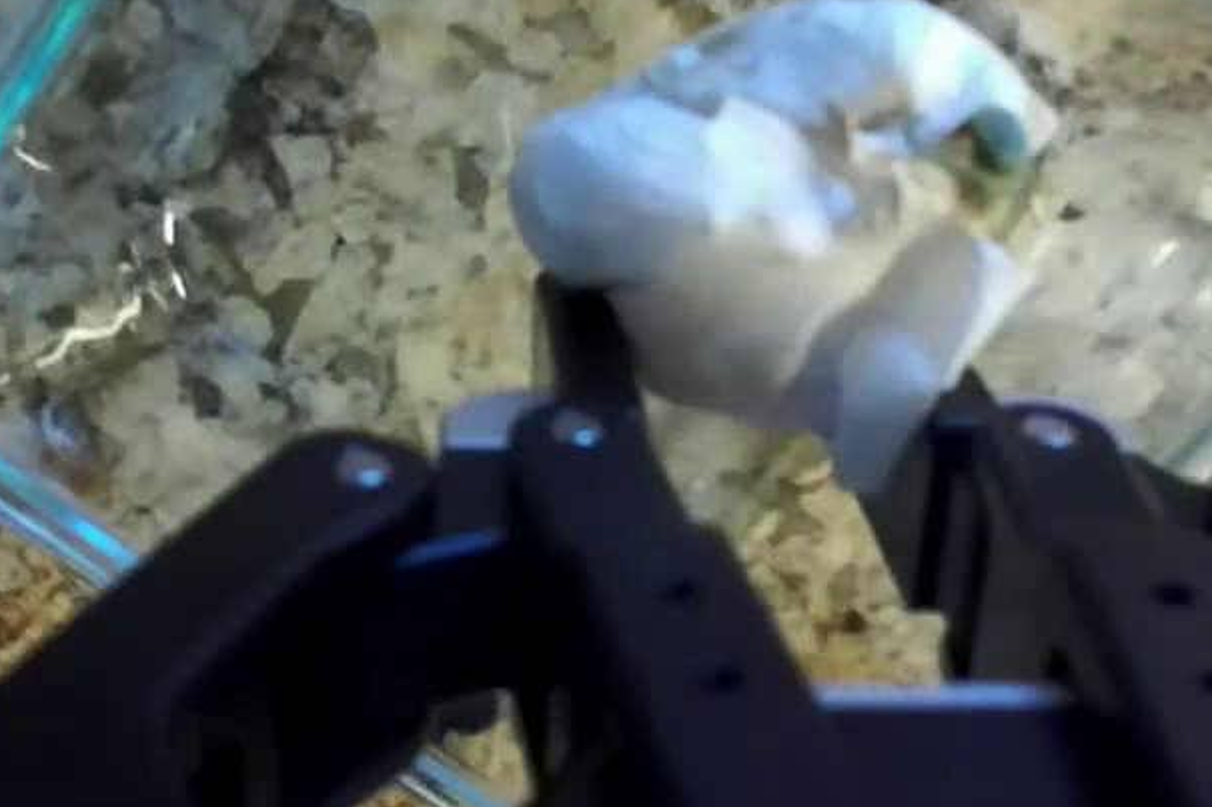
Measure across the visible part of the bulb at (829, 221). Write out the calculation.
Physical span ≈ 4.7 cm
Edge pixels: (634, 77), (989, 338)
Span in pixels = sqrt((989 - 634)^2 + (338 - 77)^2) = 441 px
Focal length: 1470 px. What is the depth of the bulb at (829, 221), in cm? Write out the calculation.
Distance from the camera = focal length * physical span / span in pixels = 1470 * 4.7 / 441 = 15.7 cm
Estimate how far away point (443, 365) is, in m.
0.262
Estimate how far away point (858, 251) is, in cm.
15.2
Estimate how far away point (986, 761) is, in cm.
9.1
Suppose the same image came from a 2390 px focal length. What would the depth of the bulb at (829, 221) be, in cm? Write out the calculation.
Distance from the camera = focal length * physical span / span in pixels = 2390 * 4.7 / 441 = 25.5 cm
